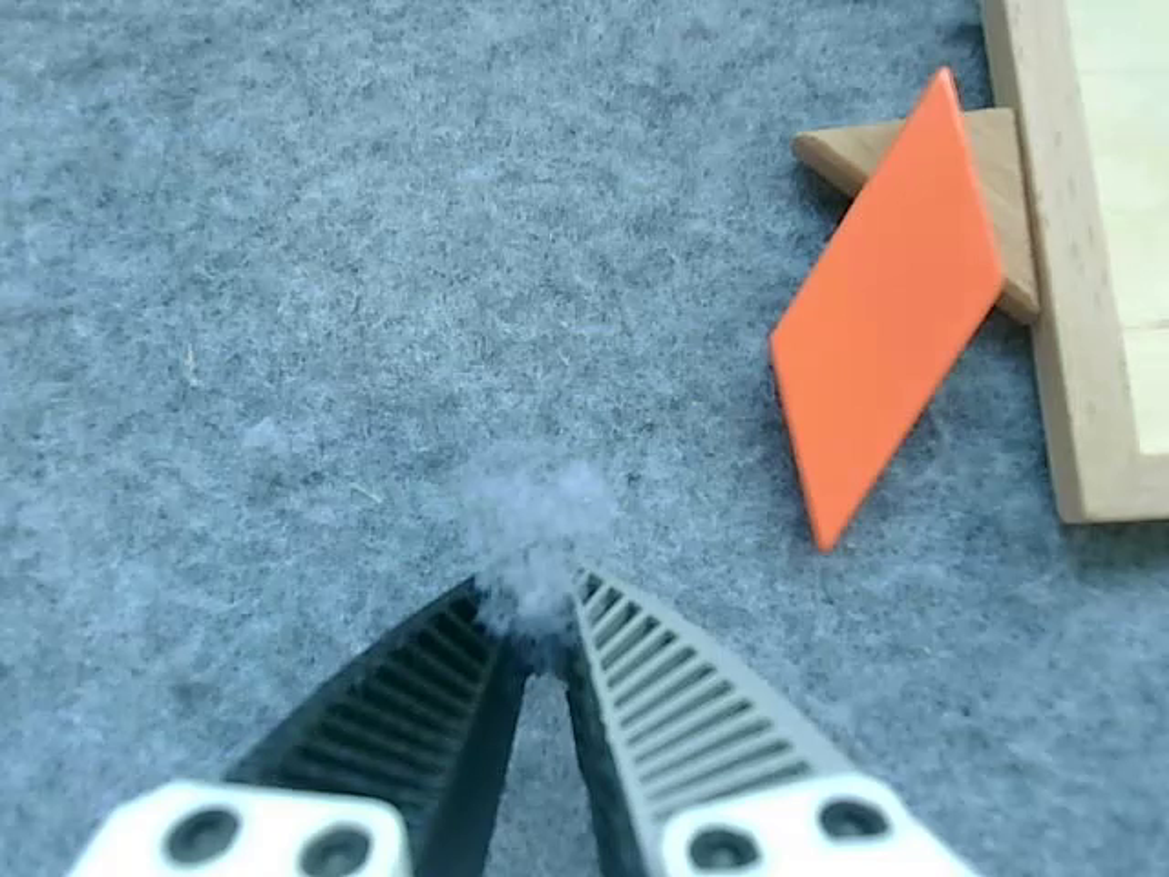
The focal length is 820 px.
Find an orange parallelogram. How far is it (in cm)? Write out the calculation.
Pixel: (890, 315)
Opposite edges: (815, 265), (958, 356)
Apparent span = sqrt((958 - 815)^2 + (356 - 265)^2) = 169 px
Physical span ≈ 2.3 cm
Distance = focal length * physical span / apparent span = 820 * 2.3 / 169 = 11.2 cm
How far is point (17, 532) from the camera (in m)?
0.137
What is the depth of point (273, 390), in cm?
13.6
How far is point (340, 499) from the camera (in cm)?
13.3
